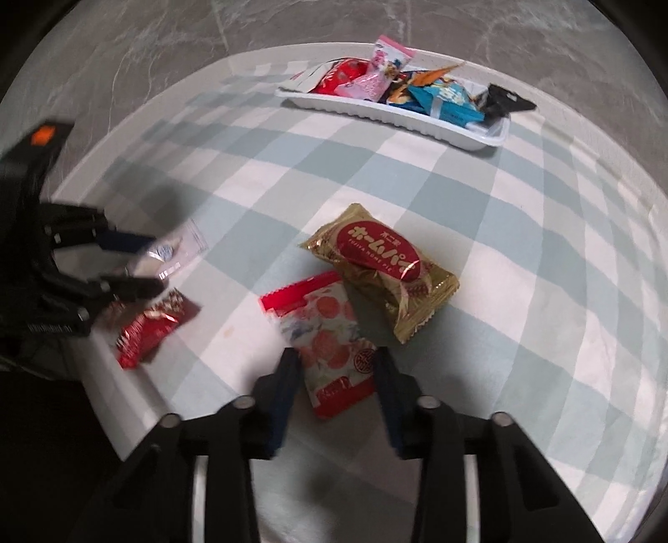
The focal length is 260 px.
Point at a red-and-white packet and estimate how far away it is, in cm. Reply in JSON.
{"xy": [314, 312], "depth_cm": 13.0}
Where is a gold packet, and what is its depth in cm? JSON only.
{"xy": [388, 268], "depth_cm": 11.7}
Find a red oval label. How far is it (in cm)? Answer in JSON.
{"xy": [367, 244], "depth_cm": 12.4}
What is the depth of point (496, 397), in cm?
10.7
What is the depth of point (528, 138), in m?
0.208
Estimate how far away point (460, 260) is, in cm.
14.6
